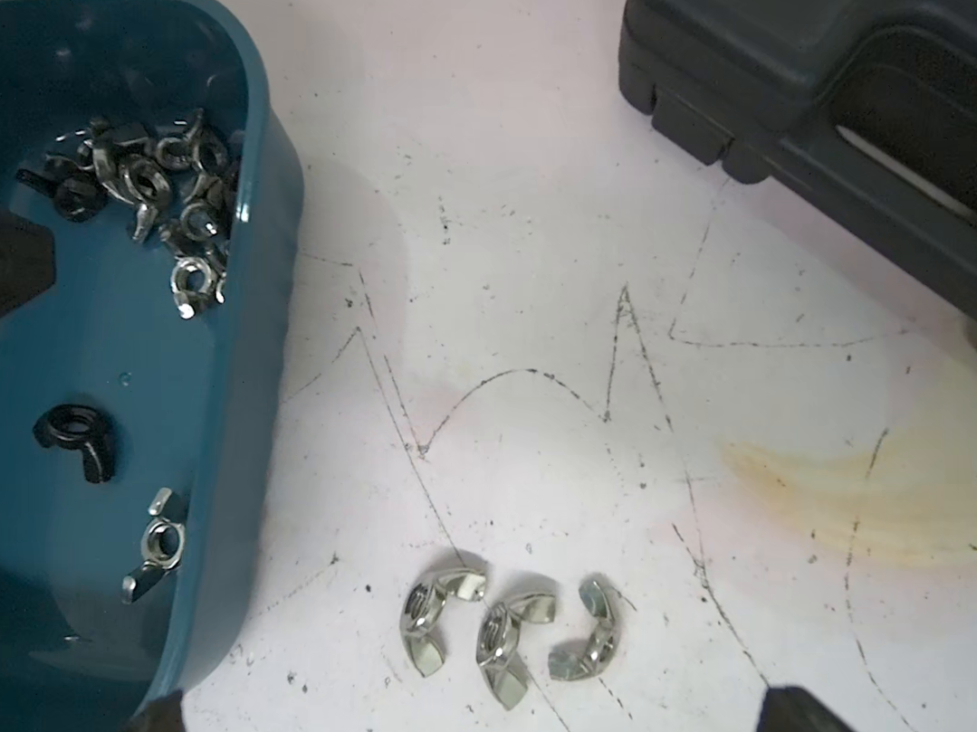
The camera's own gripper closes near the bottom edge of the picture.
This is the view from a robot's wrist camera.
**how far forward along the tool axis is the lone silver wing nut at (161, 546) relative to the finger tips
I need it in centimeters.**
Roughly 12.5 cm ahead of the tips.

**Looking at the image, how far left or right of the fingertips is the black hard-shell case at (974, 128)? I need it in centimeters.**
Roughly 15.8 cm to the right for the black hard-shell case at (974, 128).

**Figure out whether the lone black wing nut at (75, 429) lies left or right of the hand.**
The answer is left.

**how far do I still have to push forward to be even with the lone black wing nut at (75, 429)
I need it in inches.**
6.0 in ahead.

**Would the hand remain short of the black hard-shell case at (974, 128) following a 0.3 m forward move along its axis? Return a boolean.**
false

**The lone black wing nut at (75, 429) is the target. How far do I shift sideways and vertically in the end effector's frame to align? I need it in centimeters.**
Aligning the claw with the lone black wing nut at (75, 429) in the gripper's own frame takes 16.4 cm to the left and 4.1 cm down.

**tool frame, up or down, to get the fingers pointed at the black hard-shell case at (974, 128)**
To aim directly at the black hard-shell case at (974, 128), the end effector must shift, in its own frame, up.

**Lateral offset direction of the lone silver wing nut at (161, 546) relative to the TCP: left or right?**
It's left for the lone silver wing nut at (161, 546).

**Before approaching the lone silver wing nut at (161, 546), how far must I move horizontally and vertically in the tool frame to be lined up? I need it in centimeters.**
To center the lone silver wing nut at (161, 546) on the tool axis, the gripper moves 12.5 cm to the left and 7.6 cm down.

